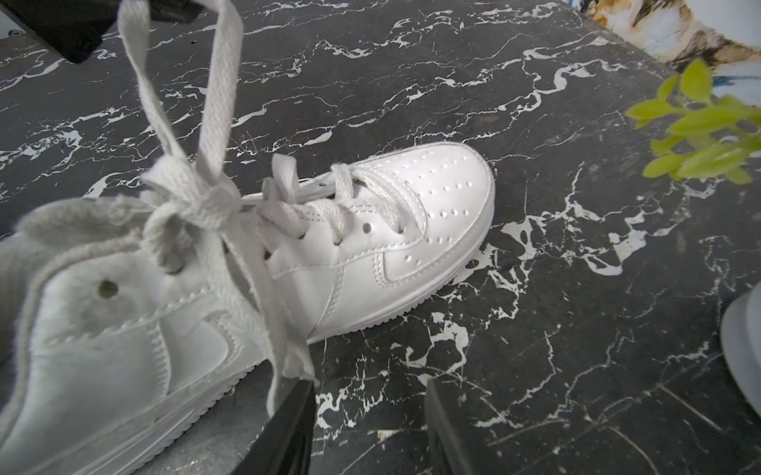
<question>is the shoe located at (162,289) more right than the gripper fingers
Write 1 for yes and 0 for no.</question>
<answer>0</answer>
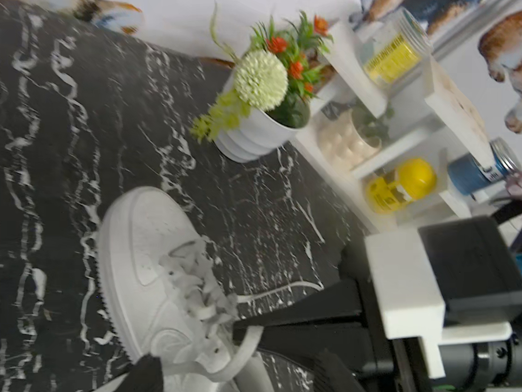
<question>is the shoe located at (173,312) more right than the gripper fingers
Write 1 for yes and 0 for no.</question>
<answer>0</answer>
